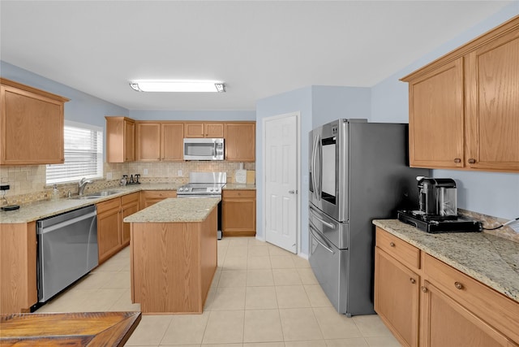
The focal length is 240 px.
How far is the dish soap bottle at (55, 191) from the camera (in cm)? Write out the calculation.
Endpoints: (55, 183), (54, 199)
Physical span ≈ 20.2 cm
Span in pixels = √((55 − 54)² + (199 − 183)²) = 16 px
Depth = focal length × physical span / span in pixels = 240 × 20.2 / 16 = 303.0 cm
